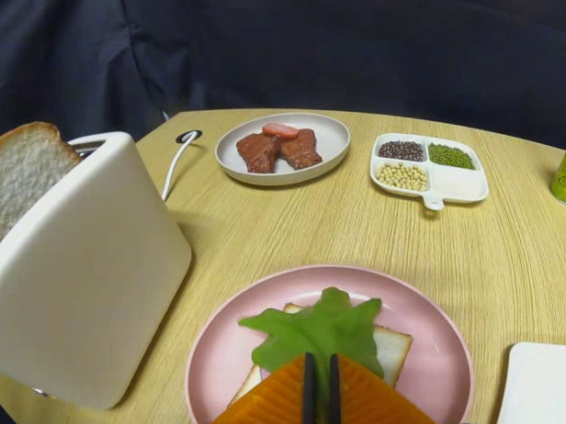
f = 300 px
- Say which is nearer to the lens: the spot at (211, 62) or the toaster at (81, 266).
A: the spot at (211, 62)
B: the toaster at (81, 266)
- B
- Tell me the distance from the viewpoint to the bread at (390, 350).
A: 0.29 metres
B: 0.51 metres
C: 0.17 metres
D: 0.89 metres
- C
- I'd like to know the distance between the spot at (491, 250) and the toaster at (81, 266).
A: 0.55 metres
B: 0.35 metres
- B
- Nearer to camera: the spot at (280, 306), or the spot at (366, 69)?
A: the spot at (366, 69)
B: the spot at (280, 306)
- B
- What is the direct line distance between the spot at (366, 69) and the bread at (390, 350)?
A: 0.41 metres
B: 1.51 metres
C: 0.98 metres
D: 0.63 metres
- D
